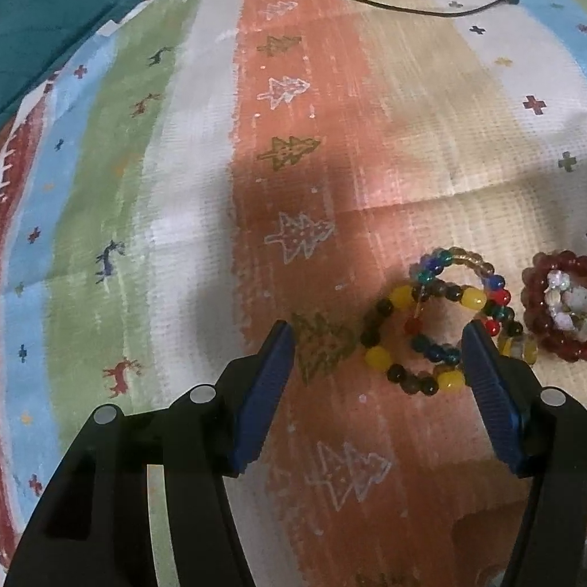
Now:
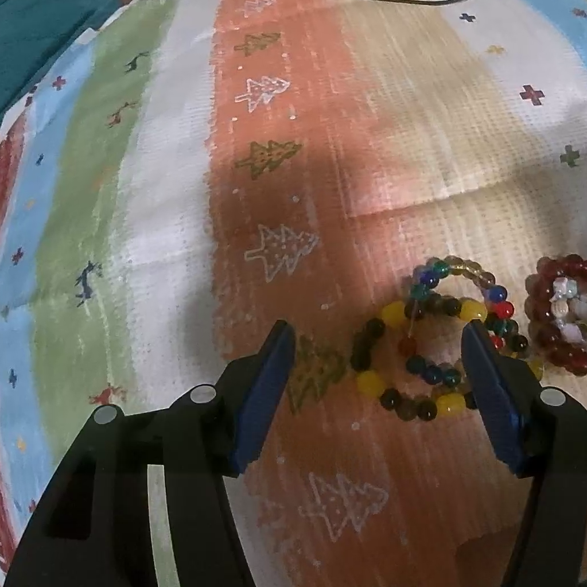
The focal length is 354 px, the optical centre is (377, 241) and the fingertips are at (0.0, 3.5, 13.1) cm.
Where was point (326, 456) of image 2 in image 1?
[334, 426]
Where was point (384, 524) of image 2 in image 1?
[385, 494]
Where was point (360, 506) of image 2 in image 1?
[364, 475]
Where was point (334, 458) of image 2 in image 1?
[342, 427]
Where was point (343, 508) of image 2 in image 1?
[348, 476]
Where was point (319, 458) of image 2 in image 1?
[327, 428]
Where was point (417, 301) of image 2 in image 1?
[423, 285]
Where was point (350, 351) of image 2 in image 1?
[360, 329]
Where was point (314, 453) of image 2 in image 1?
[323, 423]
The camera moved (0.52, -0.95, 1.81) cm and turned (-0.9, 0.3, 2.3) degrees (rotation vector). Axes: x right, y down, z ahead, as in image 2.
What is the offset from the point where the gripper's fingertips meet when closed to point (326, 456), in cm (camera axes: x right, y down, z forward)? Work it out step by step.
In image 1: (334, 426)
Lens distortion: too large to triangulate
Estimated depth: about 14.1 cm
Right of the camera: about -2.4 cm
Down from the camera: about 10.0 cm
Offset = (right, down, depth) - fingertips = (-2.4, 10.0, 14.1) - (0.0, 3.5, 13.1) = (-2.4, 6.5, 1.0) cm
If I closed now, would that point be between the fingertips? no
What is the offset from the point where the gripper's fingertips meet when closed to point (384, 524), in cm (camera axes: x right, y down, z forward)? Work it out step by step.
In image 1: (385, 494)
Lens distortion: too large to triangulate
Estimated depth: about 12.7 cm
Right of the camera: about 0.3 cm
Down from the camera: about 13.3 cm
Offset = (right, down, depth) - fingertips = (0.3, 13.3, 12.7) - (0.0, 3.5, 13.1) = (0.3, 9.8, -0.4) cm
If I closed now, would that point be between the fingertips? no
